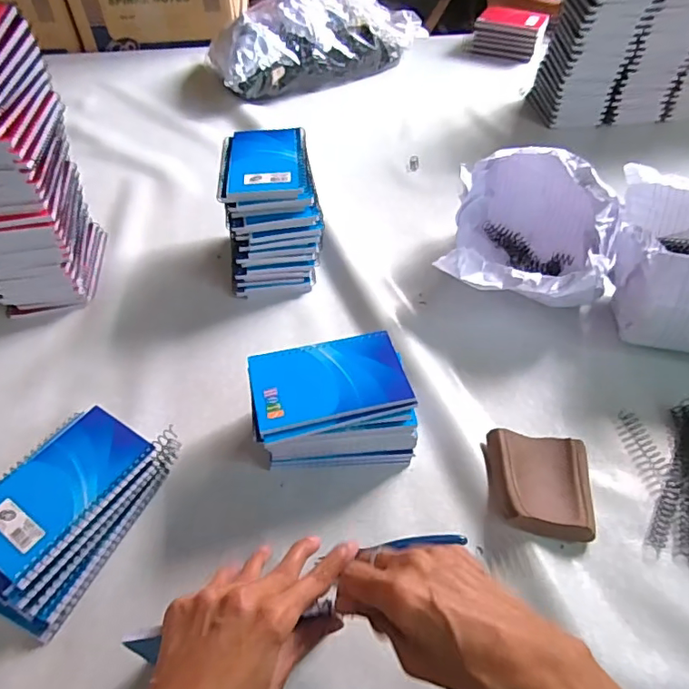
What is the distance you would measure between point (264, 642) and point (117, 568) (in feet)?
0.646

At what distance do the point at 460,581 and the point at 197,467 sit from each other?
27.4 cm

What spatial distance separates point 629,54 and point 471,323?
0.580 m

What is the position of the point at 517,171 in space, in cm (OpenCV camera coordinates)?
(22.6, -22.7, 67.4)

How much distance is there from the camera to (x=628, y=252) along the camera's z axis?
566 mm

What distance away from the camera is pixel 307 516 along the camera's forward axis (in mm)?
457

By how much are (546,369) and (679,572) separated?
0.215 meters

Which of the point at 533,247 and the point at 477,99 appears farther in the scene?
the point at 477,99

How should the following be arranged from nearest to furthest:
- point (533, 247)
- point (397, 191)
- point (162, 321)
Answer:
point (162, 321) < point (533, 247) < point (397, 191)

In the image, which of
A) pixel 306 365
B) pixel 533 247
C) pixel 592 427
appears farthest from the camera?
pixel 533 247

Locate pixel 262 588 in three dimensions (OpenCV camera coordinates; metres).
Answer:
(-0.050, 0.148, 0.320)

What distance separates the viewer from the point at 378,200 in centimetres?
75.3

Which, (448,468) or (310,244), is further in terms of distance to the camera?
(310,244)

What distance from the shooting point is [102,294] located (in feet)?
2.095

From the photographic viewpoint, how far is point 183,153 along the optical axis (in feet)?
2.795

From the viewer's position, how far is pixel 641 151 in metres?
0.947

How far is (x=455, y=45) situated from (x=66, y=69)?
0.869m

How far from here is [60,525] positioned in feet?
1.303

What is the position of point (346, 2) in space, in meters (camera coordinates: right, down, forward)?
(0.003, -0.693, 1.026)

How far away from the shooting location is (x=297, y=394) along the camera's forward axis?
0.435 m

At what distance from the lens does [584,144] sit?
921 mm

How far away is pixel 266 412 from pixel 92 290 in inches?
13.97
